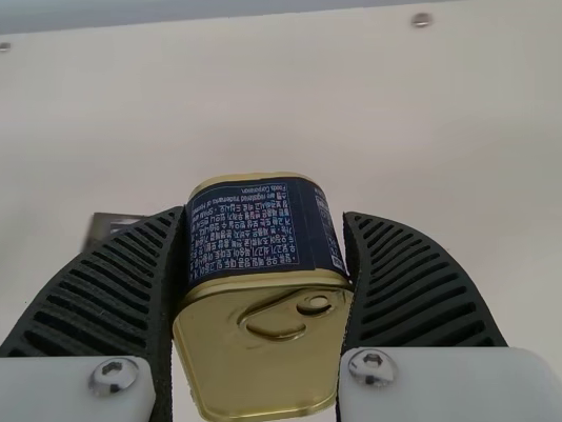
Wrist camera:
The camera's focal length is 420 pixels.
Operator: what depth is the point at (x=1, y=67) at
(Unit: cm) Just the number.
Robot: 45.6
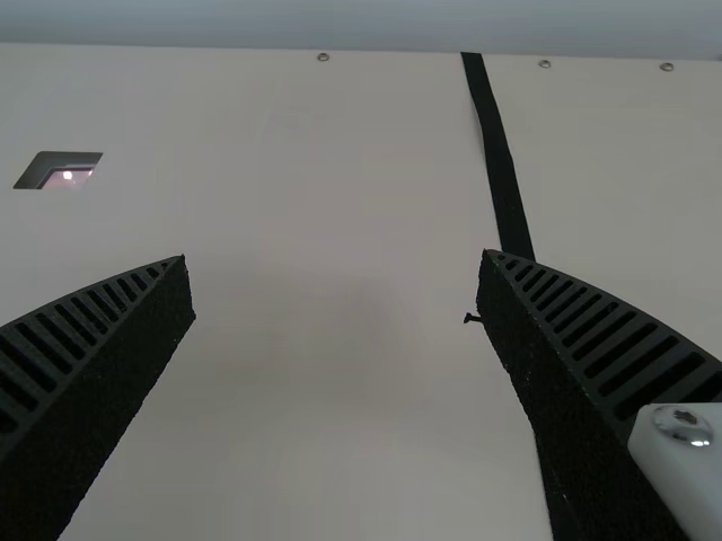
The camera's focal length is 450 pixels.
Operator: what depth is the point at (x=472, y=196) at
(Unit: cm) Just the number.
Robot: 38.2
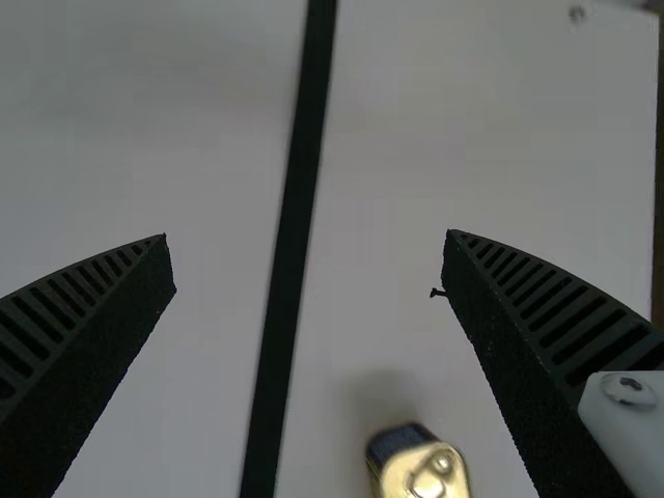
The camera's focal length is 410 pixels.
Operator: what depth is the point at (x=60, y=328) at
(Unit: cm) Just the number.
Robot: 7.8
